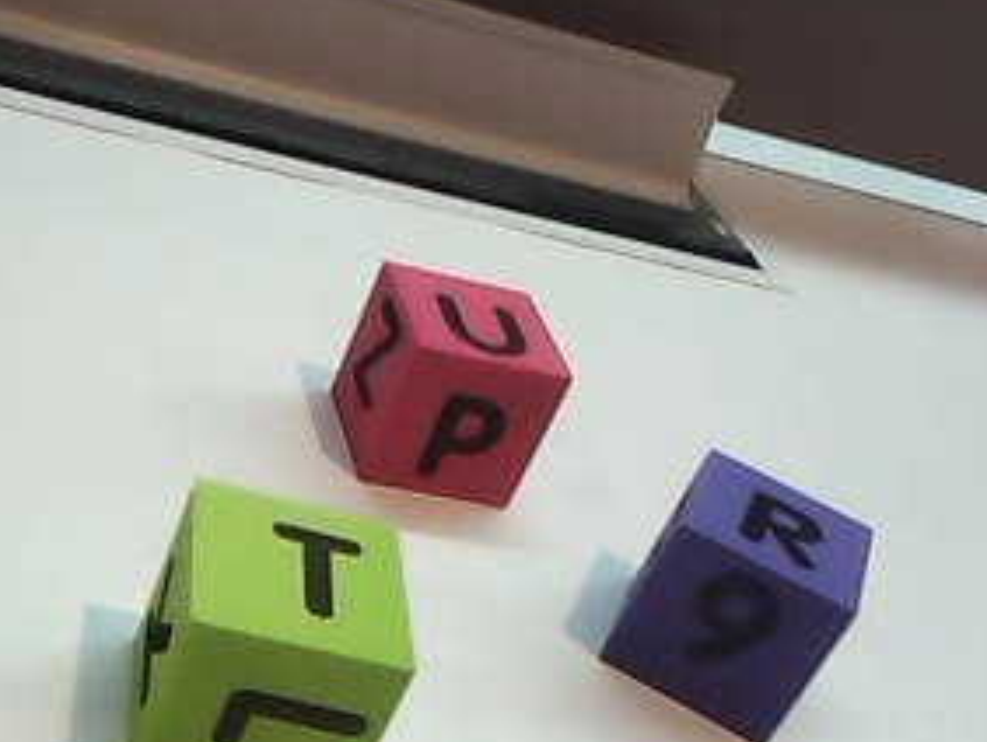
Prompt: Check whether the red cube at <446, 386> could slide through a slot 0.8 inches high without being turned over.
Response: no

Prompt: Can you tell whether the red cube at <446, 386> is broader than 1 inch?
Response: yes

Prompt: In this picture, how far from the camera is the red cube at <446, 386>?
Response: Estimated at 18.2 inches.

